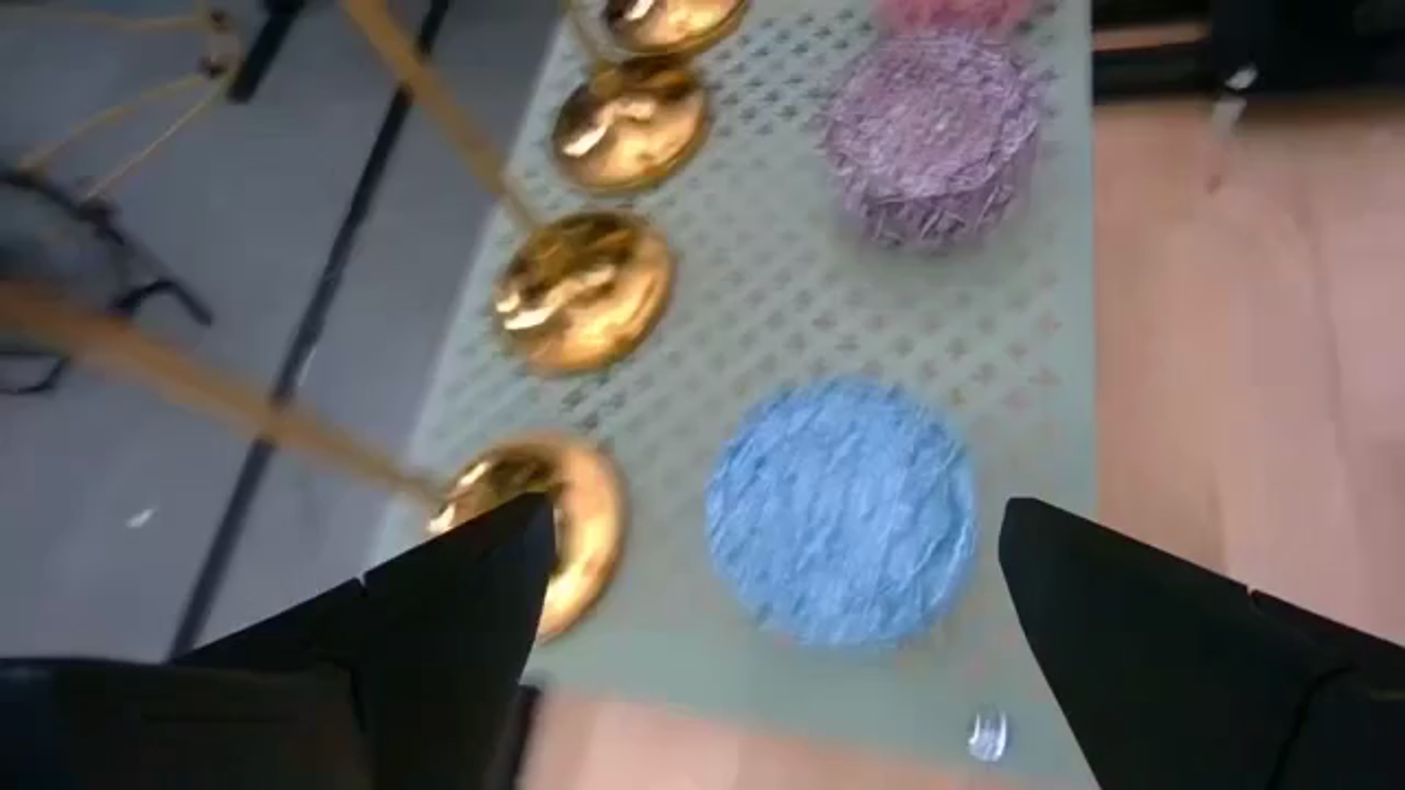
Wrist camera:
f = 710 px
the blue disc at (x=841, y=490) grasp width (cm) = 6.0
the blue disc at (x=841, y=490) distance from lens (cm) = 15.9
